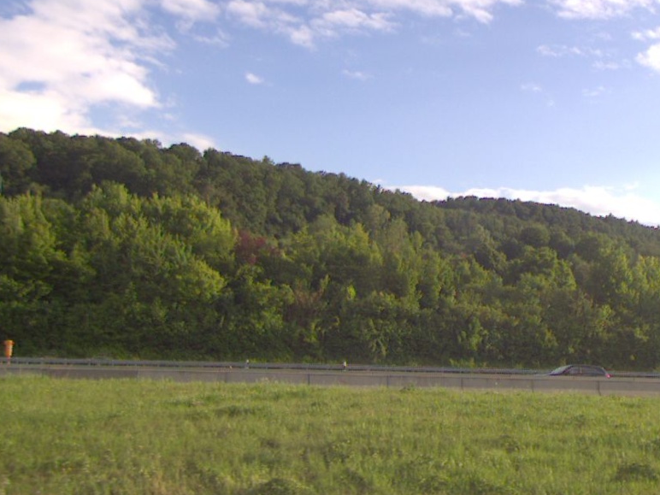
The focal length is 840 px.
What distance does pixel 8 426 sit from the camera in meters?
9.20

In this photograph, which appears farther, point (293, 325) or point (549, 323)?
point (549, 323)

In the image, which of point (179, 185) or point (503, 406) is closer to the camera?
point (503, 406)

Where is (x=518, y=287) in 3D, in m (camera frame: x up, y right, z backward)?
(-3.57, 17.82, -78.28)

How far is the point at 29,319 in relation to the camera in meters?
64.7

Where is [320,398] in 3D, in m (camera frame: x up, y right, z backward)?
(-2.29, -0.15, -13.15)

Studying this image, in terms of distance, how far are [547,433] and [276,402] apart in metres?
3.90

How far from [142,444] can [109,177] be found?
70.3 metres

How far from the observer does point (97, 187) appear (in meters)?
76.0

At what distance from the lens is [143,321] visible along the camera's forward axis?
217ft

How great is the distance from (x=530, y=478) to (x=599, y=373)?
33589 mm

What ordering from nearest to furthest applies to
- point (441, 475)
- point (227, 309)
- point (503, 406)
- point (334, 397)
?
point (441, 475), point (503, 406), point (334, 397), point (227, 309)

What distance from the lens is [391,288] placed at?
74.7 meters

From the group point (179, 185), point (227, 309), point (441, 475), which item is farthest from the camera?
point (179, 185)

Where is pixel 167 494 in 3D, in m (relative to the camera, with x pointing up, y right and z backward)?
(-2.03, -1.39, -7.17)

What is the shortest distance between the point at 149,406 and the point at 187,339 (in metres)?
56.7

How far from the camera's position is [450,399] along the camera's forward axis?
1394cm

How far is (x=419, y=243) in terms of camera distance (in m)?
78.5

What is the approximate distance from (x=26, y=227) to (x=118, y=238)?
7825 millimetres

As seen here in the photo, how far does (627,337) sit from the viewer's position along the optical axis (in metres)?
76.3

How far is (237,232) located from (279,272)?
5.38m

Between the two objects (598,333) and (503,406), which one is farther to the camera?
(598,333)

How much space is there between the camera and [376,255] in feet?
250
